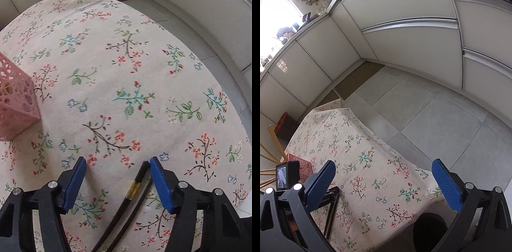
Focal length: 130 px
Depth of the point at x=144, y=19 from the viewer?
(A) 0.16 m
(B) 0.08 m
(A)

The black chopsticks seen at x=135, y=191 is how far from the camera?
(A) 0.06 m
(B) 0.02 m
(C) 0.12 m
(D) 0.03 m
(C)

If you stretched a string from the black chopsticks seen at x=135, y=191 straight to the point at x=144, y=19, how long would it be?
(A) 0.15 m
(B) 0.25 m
(B)

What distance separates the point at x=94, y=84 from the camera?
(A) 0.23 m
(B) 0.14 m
(B)

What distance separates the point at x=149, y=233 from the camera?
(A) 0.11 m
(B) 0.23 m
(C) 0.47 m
(A)

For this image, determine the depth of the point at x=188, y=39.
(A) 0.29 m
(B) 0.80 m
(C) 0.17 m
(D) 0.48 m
(D)

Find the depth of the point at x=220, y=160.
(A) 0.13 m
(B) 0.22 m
(A)

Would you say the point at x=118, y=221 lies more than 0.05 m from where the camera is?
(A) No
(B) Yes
(B)

